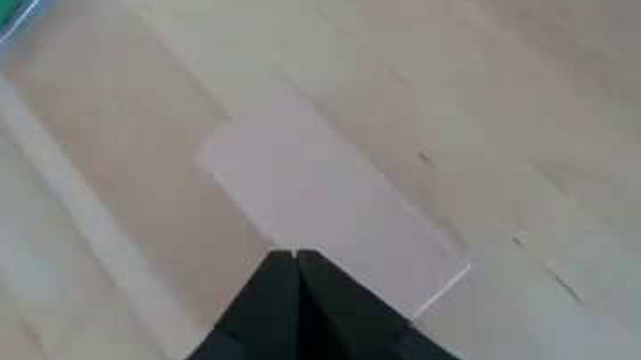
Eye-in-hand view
Question: the camera and the pale tan block at (332, 207) less than 20 centimetres apart?
A: No
B: Yes
Answer: B: Yes

Question: At what distance from the camera does point (470, 314) appear?
A: 14 centimetres
B: 25 centimetres
Answer: A: 14 centimetres

Question: Guess how far point (113, 79) is from the lens.
A: 8 centimetres
B: 16 centimetres
C: 2 centimetres
D: 4 centimetres
Answer: B: 16 centimetres

Question: Range to point (32, 125)?
A: 2 centimetres
B: 4 centimetres
C: 16 centimetres
D: 8 centimetres
Answer: C: 16 centimetres

Question: Distance of point (508, 4) from the lens?
A: 20 centimetres
B: 14 centimetres
Answer: B: 14 centimetres

Question: Please tell me the depth of point (16, 327) as seen from the camera.
A: 8 centimetres
B: 16 centimetres
Answer: B: 16 centimetres

